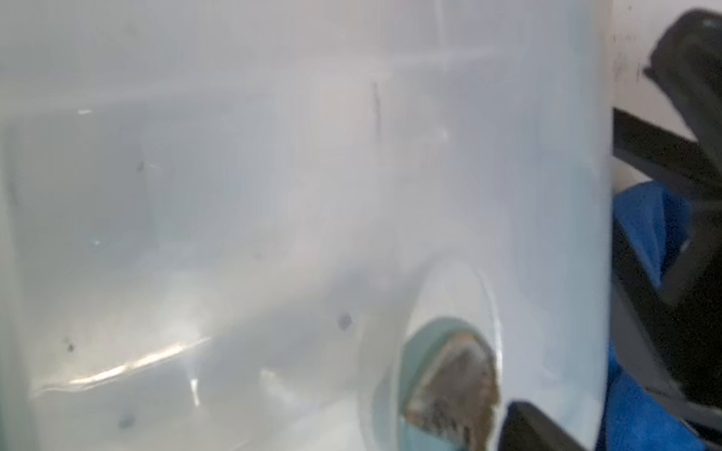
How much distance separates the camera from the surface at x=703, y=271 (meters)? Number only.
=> 0.186
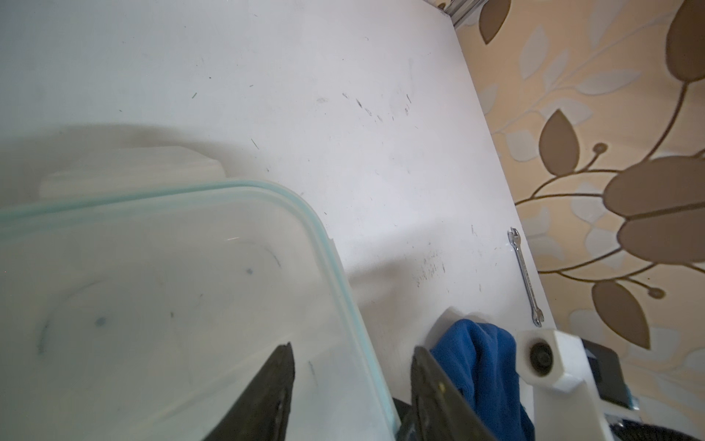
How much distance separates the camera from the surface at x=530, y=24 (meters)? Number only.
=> 0.453
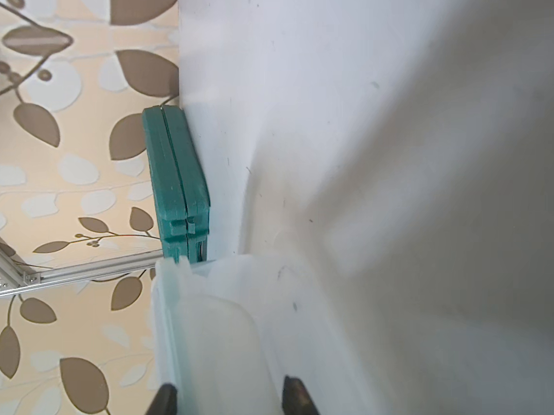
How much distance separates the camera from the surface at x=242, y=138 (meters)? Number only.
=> 0.202
